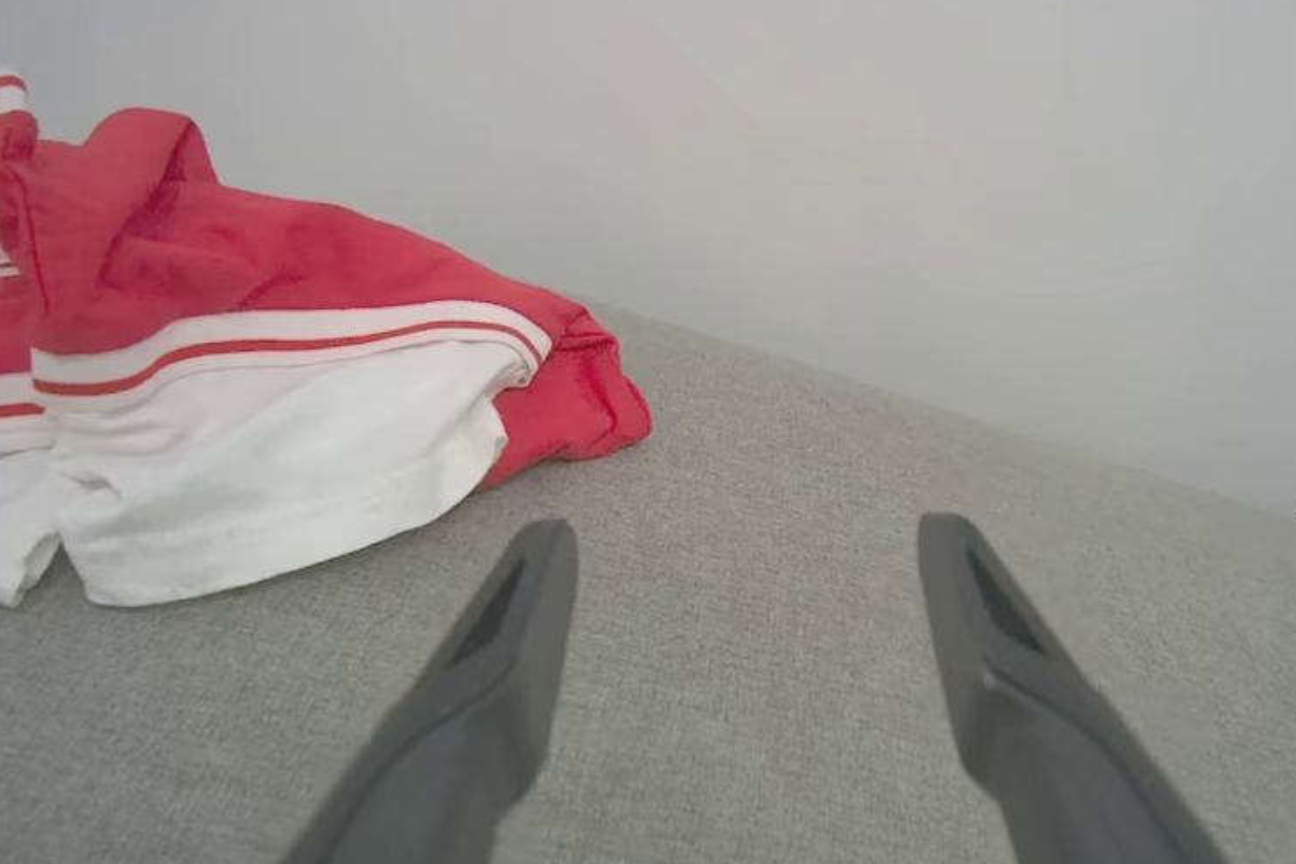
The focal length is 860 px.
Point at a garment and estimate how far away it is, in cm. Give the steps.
Location: (222, 389)
Opposite edges: (117, 606), (309, 204)
Apparent size = √((309 − 117)² + (606 − 204)²) = 445 px
Actual size ≈ 13.4 cm
Depth = focal length × actual size ÷ apparent size = 860 × 13.4 ÷ 445 = 25.9 cm
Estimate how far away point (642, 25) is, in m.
0.57
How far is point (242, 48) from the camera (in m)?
0.60
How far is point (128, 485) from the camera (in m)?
0.22
